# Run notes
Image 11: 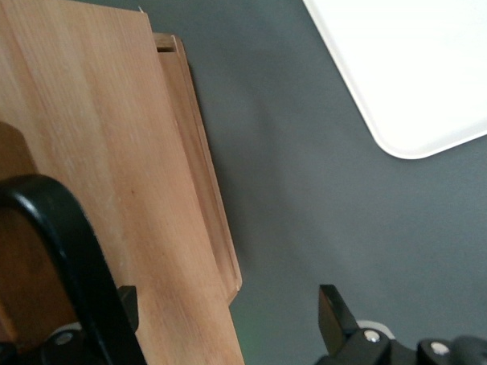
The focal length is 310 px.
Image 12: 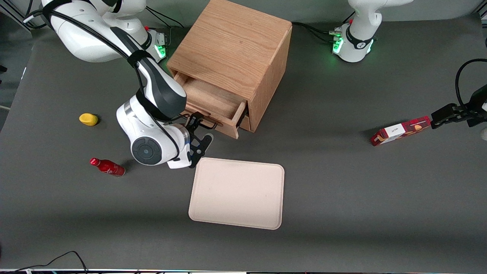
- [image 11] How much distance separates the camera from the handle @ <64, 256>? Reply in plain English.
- Measured from the camera, the handle @ <64, 256> is 8.8 cm away.
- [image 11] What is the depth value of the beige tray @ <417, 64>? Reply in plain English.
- The beige tray @ <417, 64> has a depth from the camera of 26.2 cm.
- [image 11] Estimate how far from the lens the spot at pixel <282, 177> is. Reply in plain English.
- The spot at pixel <282, 177> is at a depth of 36.5 cm.
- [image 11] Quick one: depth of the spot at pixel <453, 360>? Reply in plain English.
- Judging by eye, the spot at pixel <453, 360> is 8.2 cm from the camera.
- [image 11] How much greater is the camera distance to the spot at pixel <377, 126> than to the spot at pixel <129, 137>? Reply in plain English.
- The camera's distance to the spot at pixel <377, 126> is greater than its distance to the spot at pixel <129, 137> by 12.5 cm.
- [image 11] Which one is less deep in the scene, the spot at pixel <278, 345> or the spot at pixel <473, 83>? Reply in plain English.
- Looking at the spot at pixel <278, 345> and the spot at pixel <473, 83>, the camera sits closer to the spot at pixel <473, 83>.
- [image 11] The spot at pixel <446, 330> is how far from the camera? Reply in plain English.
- Measured from the camera, the spot at pixel <446, 330> is 34.0 cm away.
